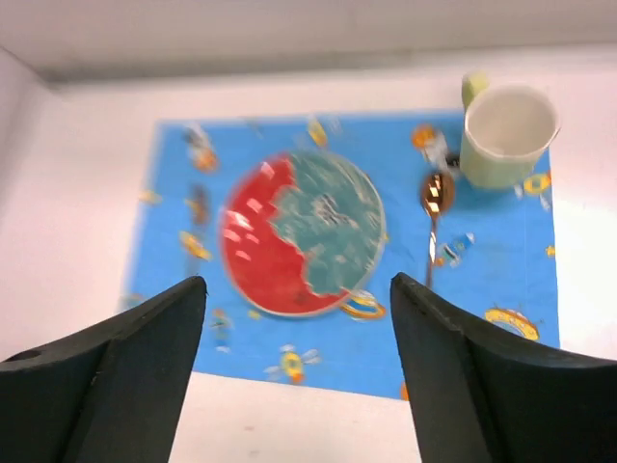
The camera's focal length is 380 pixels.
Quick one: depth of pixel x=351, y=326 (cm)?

45.3 centimeters

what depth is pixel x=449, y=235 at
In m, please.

0.452 meters

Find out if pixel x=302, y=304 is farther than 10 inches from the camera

yes

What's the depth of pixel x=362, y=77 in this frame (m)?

0.542 meters

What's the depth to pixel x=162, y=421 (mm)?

106 millimeters

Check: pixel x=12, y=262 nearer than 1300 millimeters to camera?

yes

